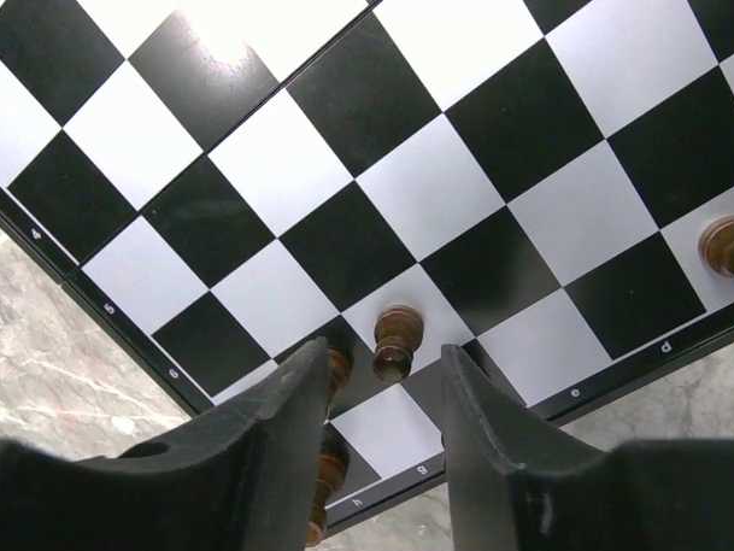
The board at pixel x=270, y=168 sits 0.063 metres from the gripper's fingertips.
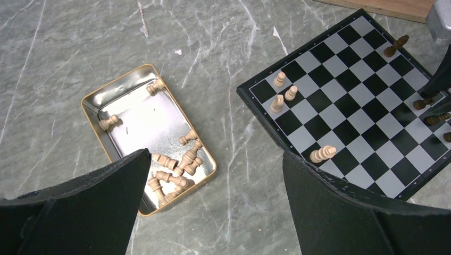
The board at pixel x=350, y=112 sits 0.294 metres from the gripper's fingertips.
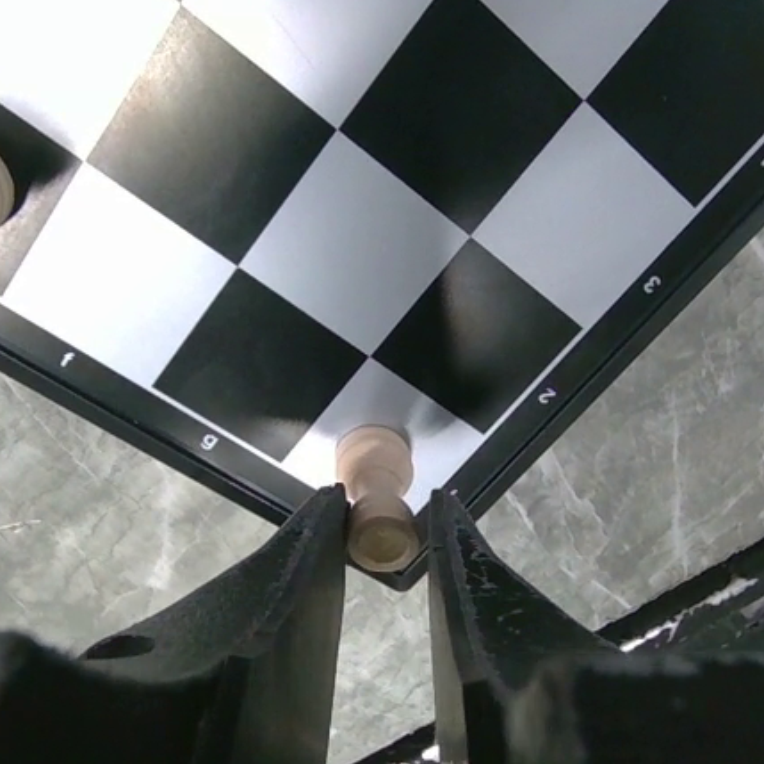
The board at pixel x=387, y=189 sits 0.060 metres from the gripper's fingertips.
